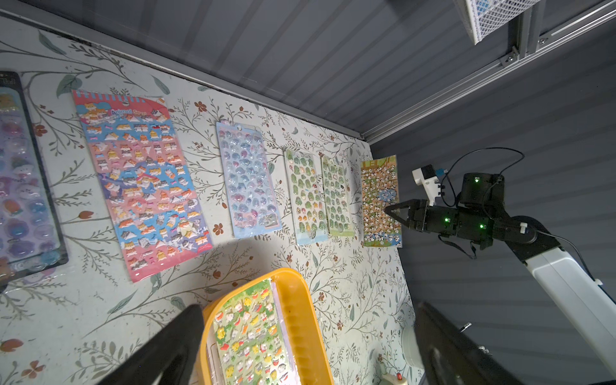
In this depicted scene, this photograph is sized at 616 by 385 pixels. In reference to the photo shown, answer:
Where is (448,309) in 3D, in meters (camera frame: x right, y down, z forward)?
(0.433, 0.338, 0.663)

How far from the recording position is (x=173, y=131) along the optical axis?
0.313 meters

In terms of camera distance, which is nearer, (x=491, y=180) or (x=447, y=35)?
(x=491, y=180)

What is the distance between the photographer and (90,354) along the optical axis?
8.14 inches

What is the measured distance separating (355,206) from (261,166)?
0.313m

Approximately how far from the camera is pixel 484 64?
1.893 ft

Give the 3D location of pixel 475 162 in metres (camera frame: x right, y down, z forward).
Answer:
(0.483, -0.080, 0.619)

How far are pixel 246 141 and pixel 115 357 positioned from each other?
319 millimetres

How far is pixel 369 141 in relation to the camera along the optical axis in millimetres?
823

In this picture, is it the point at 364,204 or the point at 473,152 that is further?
the point at 473,152

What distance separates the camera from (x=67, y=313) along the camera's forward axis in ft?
0.667

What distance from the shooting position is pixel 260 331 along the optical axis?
0.305 m

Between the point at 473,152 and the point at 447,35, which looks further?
the point at 473,152

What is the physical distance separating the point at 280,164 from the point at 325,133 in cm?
21.5

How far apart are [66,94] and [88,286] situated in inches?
7.97

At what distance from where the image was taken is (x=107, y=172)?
0.252 meters

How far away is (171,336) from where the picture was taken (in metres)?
0.075

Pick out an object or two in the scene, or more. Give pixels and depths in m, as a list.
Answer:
- panda sticker sheet [380, 186]: 0.565 m
- mustard-yellow storage box [299, 316]: 0.333 m
